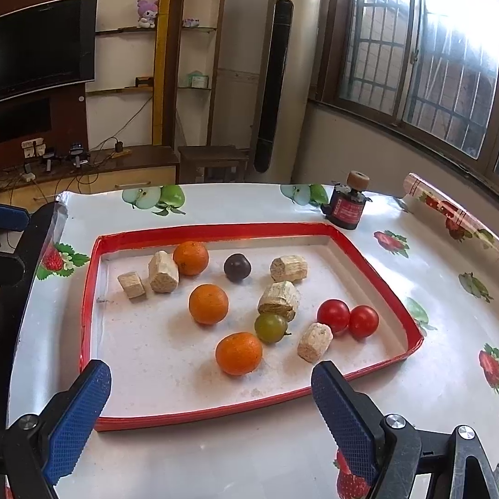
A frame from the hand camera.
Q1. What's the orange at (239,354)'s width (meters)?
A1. Approximately 0.034 meters.

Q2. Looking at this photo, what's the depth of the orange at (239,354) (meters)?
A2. Approximately 0.196 meters.

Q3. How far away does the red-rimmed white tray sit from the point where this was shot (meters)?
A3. Approximately 0.221 meters.

